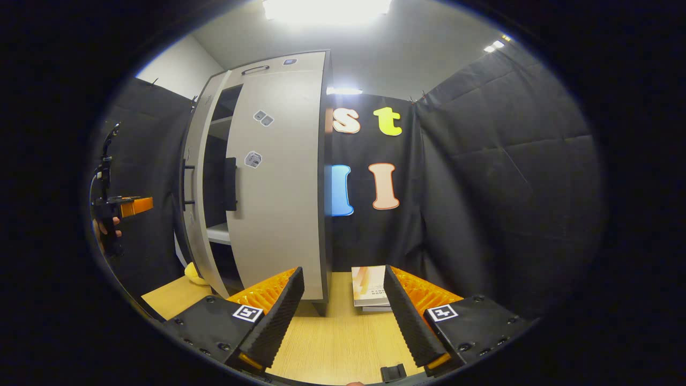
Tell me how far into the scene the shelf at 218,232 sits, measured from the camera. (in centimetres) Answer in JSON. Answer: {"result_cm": 53.9}
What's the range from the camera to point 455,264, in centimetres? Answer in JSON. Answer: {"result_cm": 70.6}
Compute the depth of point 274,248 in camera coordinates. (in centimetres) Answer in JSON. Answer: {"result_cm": 42.8}
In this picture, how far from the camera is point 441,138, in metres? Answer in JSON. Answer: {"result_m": 0.863}
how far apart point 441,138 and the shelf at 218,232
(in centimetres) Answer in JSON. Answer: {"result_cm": 127.3}
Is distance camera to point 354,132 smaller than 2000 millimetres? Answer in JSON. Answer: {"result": true}
